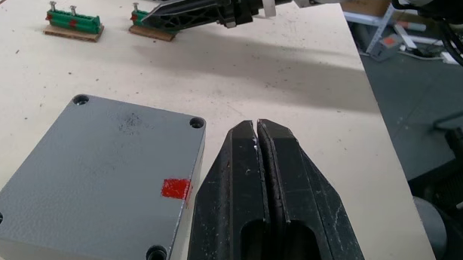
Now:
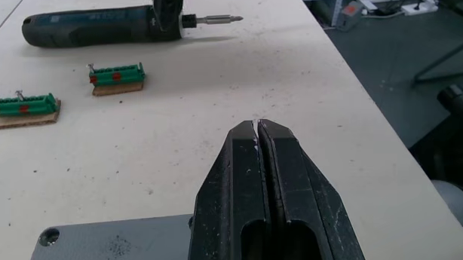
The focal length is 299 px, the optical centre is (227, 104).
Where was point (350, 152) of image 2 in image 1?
[341, 134]
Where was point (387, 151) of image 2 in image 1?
[374, 143]
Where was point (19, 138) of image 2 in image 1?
[62, 45]
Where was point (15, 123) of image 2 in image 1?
[62, 32]
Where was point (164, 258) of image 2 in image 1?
[165, 137]
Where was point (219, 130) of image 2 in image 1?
[232, 85]
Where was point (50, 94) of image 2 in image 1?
[97, 17]
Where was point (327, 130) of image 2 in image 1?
[327, 111]
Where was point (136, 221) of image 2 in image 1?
[150, 109]
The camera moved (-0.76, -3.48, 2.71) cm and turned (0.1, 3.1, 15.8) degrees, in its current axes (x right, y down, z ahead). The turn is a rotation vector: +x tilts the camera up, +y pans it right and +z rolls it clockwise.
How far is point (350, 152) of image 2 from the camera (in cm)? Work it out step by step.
Same point in image 1: (341, 134)
Lens distortion: small
With the camera's turn undone = (341, 134) rotated by (-0.1, -3.1, -15.8) degrees = (327, 105)
Parallax in y = 105 - 152 = -47 px
Pixels from centre = 105 - 104 = 1 px
Depth = (focal length * move down - pixels from centre * move ahead) / parallax = (299 * (-3.48) - 1 * 2.71) / (-47) = (-1040.52 - 2.71) / (-47) = -1043.23 / (-47) = 22.2 cm
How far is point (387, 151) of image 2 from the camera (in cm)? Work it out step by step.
Same point in image 1: (374, 143)
Lens distortion: small
With the camera's turn undone = (374, 143) rotated by (-0.1, -3.1, -15.8) degrees = (360, 104)
Parallax in y = 104 - 151 = -47 px
Pixels from centre = 104 - 104 = 0 px
Depth = (focal length * move down - pixels from centre * move ahead) / parallax = (299 * (-3.48) - 0 * 2.71) / (-47) = (-1040.52 - 0) / (-47) = -1040.52 / (-47) = 22.1 cm
